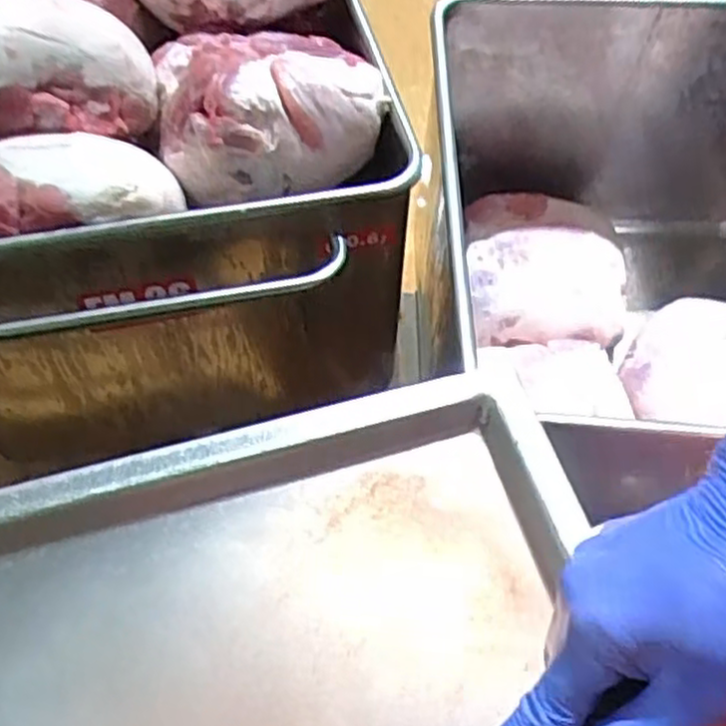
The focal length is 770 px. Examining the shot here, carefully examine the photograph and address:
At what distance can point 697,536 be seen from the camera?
304mm

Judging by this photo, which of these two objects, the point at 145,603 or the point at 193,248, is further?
the point at 193,248

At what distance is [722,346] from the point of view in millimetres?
1185

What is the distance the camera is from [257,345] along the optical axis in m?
1.084

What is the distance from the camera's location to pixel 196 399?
1.157 m

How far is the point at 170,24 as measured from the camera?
41.77 inches

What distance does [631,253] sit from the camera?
58.34 inches

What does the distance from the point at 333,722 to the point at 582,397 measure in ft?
2.505

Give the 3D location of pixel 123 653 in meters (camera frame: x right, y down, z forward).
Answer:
(-0.157, 0.190, 0.503)

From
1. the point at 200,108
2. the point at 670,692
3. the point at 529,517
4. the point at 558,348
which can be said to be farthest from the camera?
the point at 558,348

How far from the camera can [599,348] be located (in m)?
1.235

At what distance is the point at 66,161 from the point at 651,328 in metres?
0.904

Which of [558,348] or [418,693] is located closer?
[418,693]

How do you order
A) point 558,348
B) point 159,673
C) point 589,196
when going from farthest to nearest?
point 589,196 > point 558,348 > point 159,673

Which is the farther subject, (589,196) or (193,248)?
(589,196)

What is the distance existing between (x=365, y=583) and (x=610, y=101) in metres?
0.988

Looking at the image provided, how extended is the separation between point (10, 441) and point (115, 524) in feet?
2.275

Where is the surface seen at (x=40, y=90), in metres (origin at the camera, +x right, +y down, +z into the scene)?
(-0.343, -0.290, 0.816)

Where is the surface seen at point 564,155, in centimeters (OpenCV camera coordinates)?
(35.1, -36.2, 133.4)

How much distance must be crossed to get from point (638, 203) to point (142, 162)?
928 millimetres

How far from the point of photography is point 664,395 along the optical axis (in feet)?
3.840

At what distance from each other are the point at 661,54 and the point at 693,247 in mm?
442

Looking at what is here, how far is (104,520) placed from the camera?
1.788ft
